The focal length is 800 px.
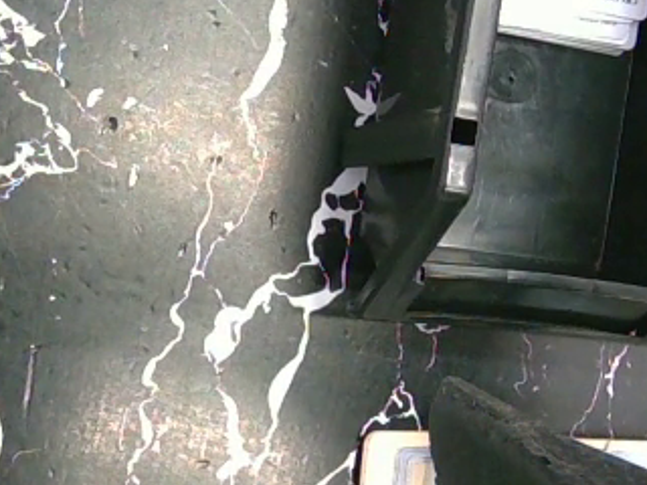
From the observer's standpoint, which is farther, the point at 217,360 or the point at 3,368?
the point at 217,360

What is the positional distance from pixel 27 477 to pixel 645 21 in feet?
0.910

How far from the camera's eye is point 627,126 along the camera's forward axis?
0.318m

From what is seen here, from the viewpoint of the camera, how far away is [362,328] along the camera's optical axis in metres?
0.293

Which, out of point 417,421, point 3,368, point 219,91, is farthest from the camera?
point 417,421

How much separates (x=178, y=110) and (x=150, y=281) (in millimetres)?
59

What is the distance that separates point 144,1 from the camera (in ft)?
0.862

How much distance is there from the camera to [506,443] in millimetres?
115

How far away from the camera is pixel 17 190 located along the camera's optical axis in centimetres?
25.1

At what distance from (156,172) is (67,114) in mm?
35

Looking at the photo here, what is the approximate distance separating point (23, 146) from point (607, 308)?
7.95 inches

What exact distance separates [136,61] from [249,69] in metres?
0.039

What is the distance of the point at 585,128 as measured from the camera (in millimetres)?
316

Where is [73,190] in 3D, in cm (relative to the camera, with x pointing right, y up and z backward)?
(-8.3, 1.7, -25.8)

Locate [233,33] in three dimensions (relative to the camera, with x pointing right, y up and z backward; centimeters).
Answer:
(-3.1, 7.1, -27.3)

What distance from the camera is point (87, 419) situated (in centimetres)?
26.2

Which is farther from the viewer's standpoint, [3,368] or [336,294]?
[336,294]

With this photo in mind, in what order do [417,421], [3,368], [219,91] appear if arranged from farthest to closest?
[417,421] → [219,91] → [3,368]

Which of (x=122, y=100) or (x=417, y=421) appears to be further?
(x=417, y=421)

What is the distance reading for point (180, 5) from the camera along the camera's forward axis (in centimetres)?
26.7

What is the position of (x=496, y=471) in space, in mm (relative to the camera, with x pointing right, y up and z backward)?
(25, -34, -119)

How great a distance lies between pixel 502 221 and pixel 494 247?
0.010m

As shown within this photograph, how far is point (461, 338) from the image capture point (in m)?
0.307
